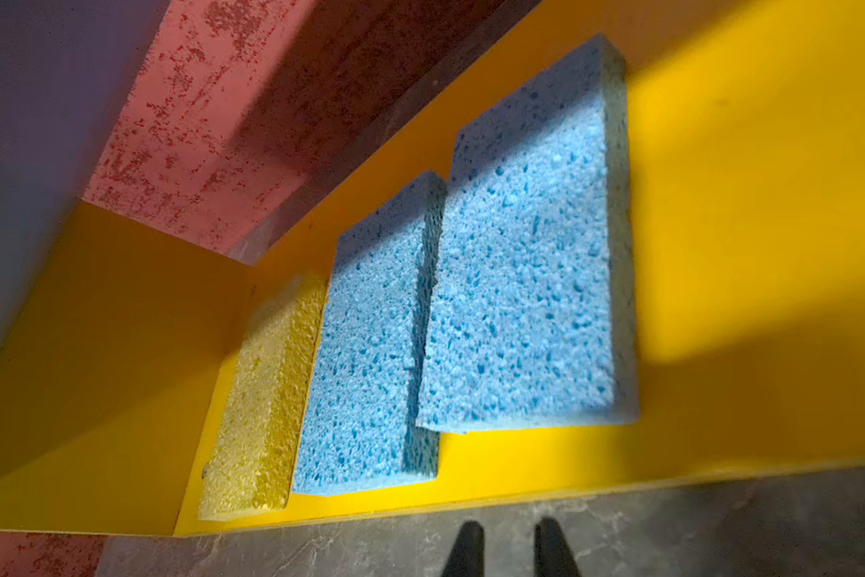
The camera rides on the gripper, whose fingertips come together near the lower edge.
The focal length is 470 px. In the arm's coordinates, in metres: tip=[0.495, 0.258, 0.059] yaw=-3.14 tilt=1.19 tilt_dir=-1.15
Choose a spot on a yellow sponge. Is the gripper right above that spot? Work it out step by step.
Yellow sponge: at (247, 475)
Where the gripper would land: (619, 559)
Error right in the picture ≈ -0.184 m
Error up in the picture ≈ 0.036 m
Picture right, in the arm's axes = (cos(yaw), sin(yaw)) = (cos(-3.14), sin(-3.14)) = (-1.000, -0.002)
Picture up, in the arm's axes = (-sin(yaw), cos(yaw)) = (0.002, -1.000)
Move = error right × picture right + error up × picture up = -0.184 × (-1.000, -0.002) + 0.036 × (0.002, -1.000) = (0.184, -0.036) m
New position = tip + move = (0.495, 0.258) + (0.184, -0.036) = (0.679, 0.222) m
Distance to move = √(0.184² + (-0.036)²) = 0.187 m
Lined up (within 0.02 m)? 0.187 ≥ 0.02, so no
